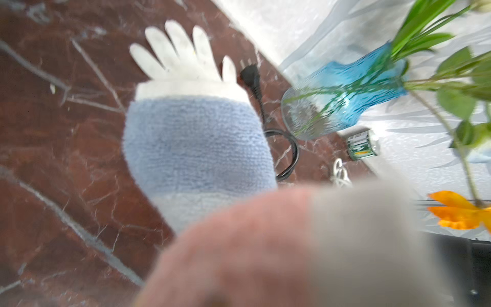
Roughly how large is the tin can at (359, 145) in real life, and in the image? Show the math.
Actual size: about 8.6 cm
Edges: (348, 148), (378, 141)
Size in pixels = sqrt((378 - 348)^2 + (148 - 141)^2) = 31 px
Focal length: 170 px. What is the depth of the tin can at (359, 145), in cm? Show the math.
Distance from the camera = focal length * actual size / size in pixels = 170 * 8.6 / 31 = 47.2 cm
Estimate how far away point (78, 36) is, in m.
0.206
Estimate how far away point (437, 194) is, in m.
0.197
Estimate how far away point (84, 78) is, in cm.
20.2
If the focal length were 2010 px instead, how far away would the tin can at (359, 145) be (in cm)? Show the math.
Distance from the camera = focal length * actual size / size in pixels = 2010 * 8.6 / 31 = 557.6 cm
